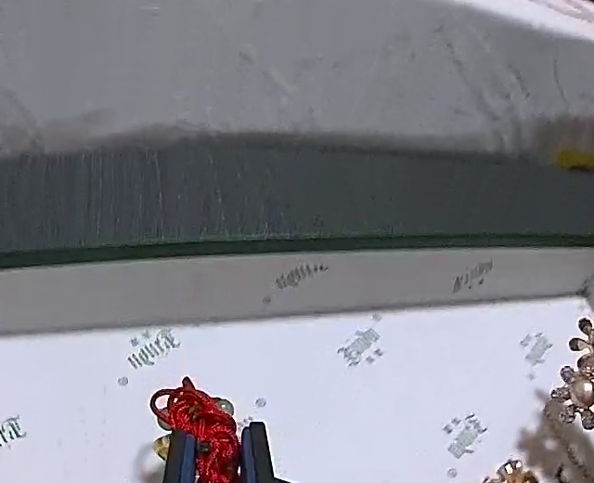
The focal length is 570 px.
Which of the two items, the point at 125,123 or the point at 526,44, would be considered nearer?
the point at 125,123

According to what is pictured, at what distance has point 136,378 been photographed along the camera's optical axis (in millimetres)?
170

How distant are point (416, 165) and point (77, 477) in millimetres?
274

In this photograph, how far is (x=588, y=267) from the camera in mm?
236

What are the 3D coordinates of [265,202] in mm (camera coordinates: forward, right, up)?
(286, -15, 19)

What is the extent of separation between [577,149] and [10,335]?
42.8cm

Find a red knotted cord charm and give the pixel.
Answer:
(206, 441)

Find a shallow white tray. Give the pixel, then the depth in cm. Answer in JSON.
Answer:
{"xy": [45, 300], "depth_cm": 16.9}

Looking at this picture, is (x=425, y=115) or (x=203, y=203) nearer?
(x=203, y=203)

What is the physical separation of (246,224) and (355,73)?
13.9 centimetres

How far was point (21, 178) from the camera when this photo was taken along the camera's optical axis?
0.274m

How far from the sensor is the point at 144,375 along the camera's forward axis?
0.563 ft

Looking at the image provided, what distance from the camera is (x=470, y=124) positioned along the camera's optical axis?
0.384m

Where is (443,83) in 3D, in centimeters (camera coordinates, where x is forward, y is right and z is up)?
(36.6, 10.0, 10.7)

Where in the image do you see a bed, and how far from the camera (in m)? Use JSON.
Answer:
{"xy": [118, 26], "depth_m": 0.299}

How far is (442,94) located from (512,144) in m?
0.075

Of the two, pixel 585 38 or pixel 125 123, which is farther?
pixel 585 38

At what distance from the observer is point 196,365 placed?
0.588 feet

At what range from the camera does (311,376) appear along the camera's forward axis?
0.605ft

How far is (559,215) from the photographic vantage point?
1.093 ft
